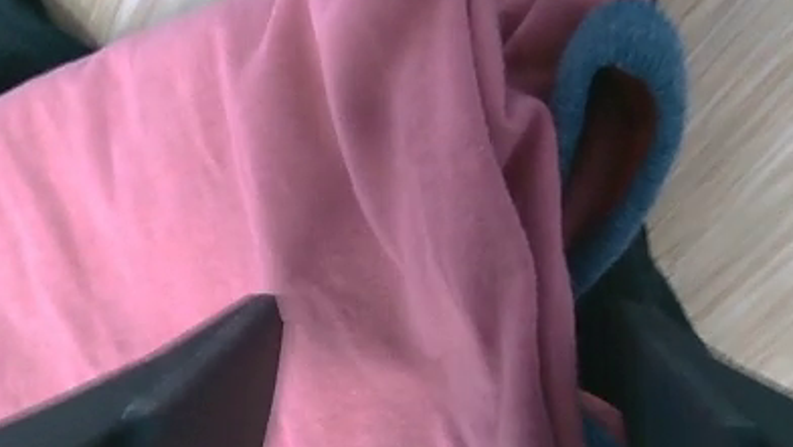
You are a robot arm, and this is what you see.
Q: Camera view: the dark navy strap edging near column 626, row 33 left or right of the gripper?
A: right
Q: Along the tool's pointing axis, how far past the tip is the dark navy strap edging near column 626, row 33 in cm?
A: 2.7 centimeters
